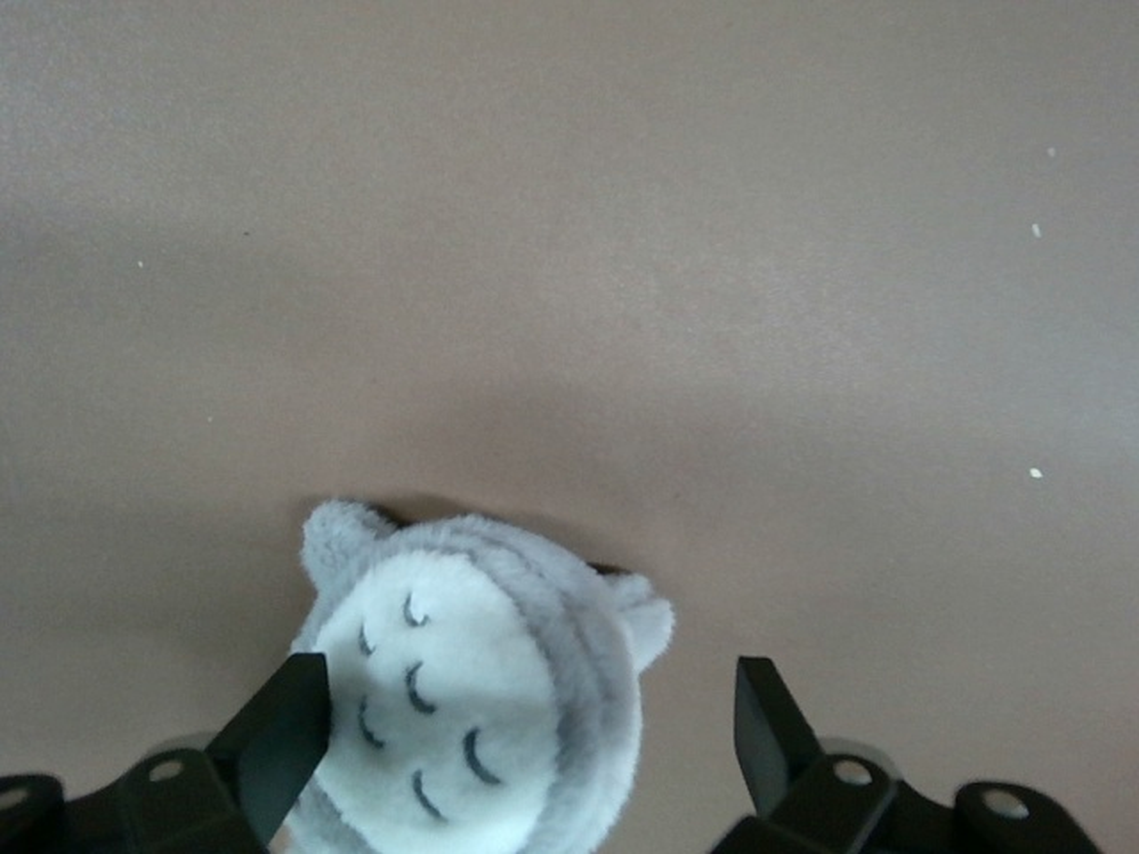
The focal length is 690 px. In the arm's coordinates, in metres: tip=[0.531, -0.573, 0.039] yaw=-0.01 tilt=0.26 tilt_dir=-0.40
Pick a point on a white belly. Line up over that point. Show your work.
White belly: at (467, 712)
Going straight down, the gripper lands at: (531, 695)
Offset right in the picture ≈ -0.017 m
Offset up in the picture ≈ 0.011 m (as if seen from straight overhead; perspective puts the point's pixel below the landing spot)
Picture right, in the arm's axes = (cos(yaw), sin(yaw)) = (cos(-0.01), sin(-0.01)) = (1.000, -0.010)
Picture up, in the arm's axes = (-sin(yaw), cos(yaw)) = (0.010, 1.000)
Move = offset right × picture right + offset up × picture up = -0.017 × (1.000, -0.010) + 0.011 × (0.010, 1.000) = (-0.017, 0.011) m
New position = tip + move = (0.531, -0.573) + (-0.017, 0.011) = (0.514, -0.562) m
Distance to move = √((-0.017)² + 0.011²) = 0.02025 m
Already lined up (within 0.02 m)? 0.02025 ≥ 0.02, so no
